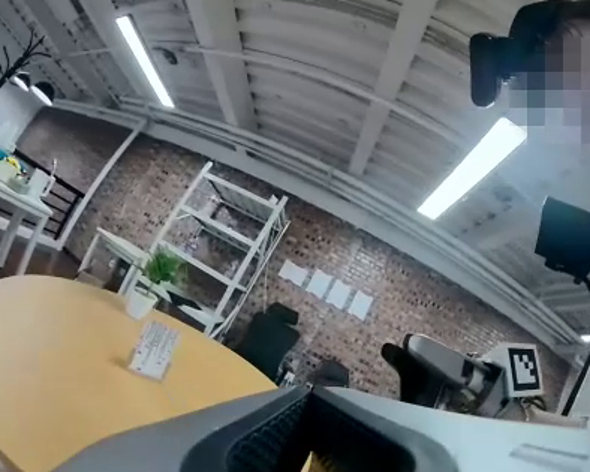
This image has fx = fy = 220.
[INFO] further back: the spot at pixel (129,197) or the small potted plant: The spot at pixel (129,197)
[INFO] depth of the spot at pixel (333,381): 209 cm
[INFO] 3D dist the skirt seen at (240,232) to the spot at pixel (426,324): Skirt not found
